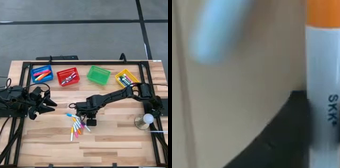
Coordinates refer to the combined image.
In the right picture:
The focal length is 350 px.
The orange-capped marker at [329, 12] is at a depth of 0.080 m.
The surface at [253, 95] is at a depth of 0.099 m.
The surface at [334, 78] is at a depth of 0.087 m.
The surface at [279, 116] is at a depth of 0.088 m.
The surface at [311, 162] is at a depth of 0.098 m.
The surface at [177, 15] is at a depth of 0.093 m.
